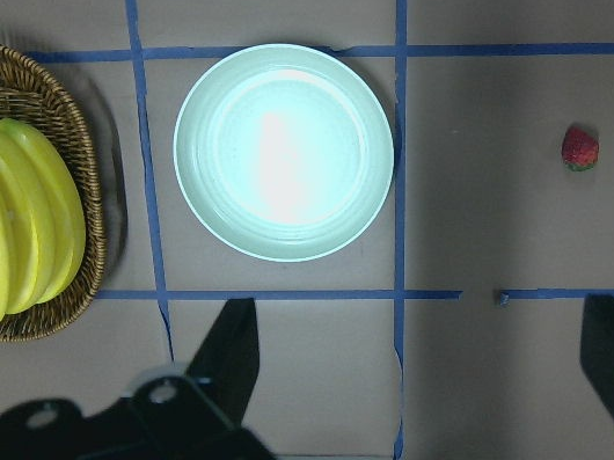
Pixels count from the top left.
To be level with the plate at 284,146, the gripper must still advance 13.5 in.
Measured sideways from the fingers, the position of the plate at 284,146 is 4.2 in to the left.
